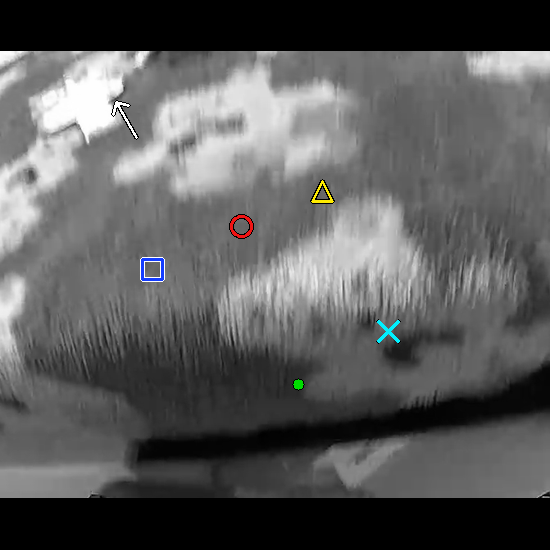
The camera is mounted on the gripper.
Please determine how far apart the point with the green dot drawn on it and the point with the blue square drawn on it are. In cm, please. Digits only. 7.1
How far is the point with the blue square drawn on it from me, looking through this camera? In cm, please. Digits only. 18.1
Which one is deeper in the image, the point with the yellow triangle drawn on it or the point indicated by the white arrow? point indicated by the white arrow
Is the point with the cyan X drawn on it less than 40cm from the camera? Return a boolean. true
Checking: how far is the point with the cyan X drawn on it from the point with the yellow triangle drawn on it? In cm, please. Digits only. 5.6
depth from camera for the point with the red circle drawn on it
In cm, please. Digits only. 18.2
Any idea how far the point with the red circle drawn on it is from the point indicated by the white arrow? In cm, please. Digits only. 19.0
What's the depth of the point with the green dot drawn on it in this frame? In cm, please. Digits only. 19.4
